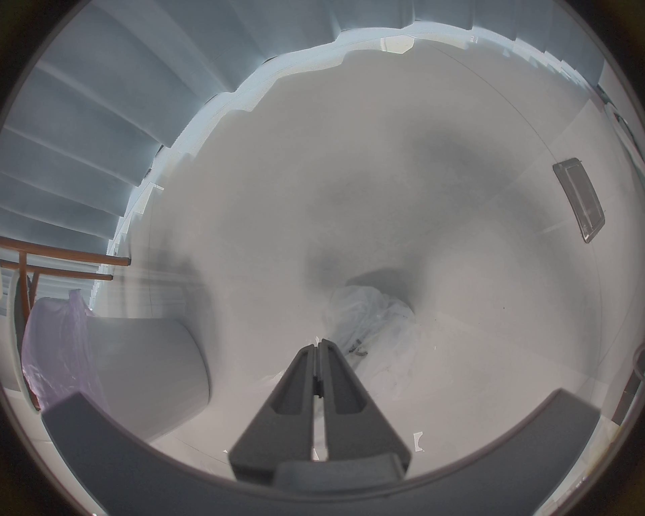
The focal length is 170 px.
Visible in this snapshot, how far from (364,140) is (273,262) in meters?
0.188

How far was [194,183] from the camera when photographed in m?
0.291

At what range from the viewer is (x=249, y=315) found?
203 millimetres

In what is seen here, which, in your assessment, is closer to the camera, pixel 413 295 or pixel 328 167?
pixel 413 295

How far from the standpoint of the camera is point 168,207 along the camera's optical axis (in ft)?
1.040

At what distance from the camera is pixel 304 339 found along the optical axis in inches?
6.97

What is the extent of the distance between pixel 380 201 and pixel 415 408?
0.221m

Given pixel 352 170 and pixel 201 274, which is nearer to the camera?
pixel 352 170

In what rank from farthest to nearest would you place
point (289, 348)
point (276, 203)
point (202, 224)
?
point (202, 224), point (276, 203), point (289, 348)

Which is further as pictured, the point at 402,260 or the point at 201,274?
the point at 201,274

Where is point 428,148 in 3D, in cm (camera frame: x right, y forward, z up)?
(12.4, 16.2, 12.9)

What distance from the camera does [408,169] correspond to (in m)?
0.167

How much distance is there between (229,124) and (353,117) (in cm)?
27.8

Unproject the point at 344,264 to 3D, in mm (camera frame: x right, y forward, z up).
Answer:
(22, 176, -5)

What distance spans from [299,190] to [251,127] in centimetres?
19.9

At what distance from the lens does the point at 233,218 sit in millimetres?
234

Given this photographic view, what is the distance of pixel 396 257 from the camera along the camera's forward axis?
0.161 m

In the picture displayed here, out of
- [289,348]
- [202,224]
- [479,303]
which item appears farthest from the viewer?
[202,224]

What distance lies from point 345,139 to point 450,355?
27.2cm

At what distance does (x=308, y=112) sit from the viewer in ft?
0.737

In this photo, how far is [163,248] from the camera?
0.298 meters

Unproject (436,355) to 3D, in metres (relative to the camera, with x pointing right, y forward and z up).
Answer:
(0.110, 0.135, -0.092)

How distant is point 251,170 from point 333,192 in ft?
0.472
